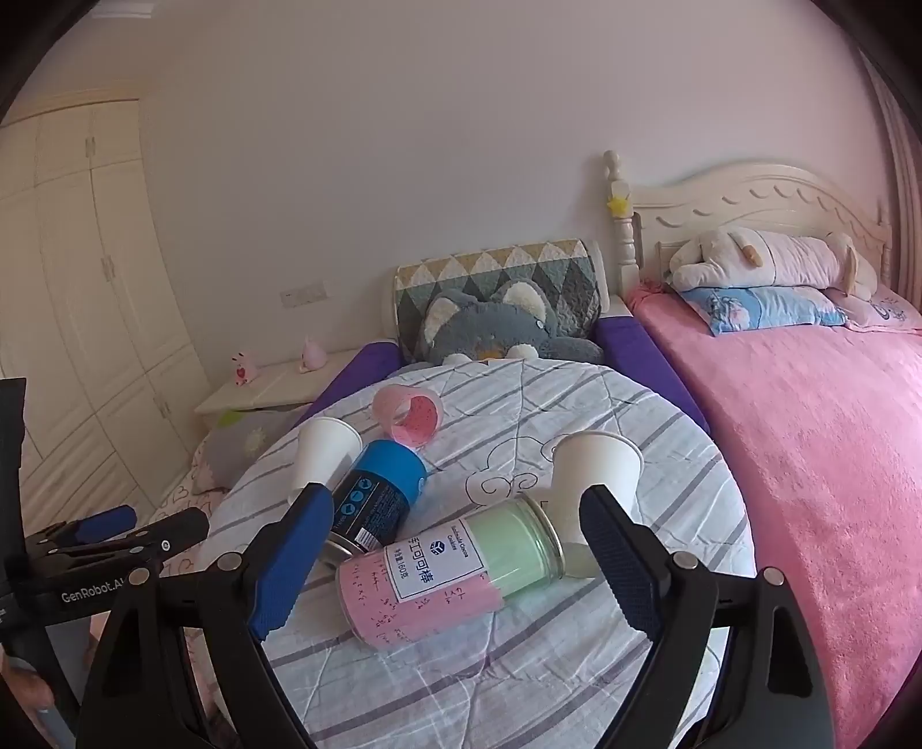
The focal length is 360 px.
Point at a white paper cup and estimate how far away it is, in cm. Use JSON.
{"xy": [587, 458], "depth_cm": 22.3}
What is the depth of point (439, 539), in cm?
19.5
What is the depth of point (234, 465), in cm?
105.1
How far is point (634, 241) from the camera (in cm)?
101.9
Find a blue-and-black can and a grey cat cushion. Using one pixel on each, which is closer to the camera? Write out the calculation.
Blue-and-black can: at (376, 495), depth ≈ 25.7 cm
Grey cat cushion: at (517, 326), depth ≈ 94.9 cm
Compare the depths: 25.7 < 94.9
Answer: blue-and-black can
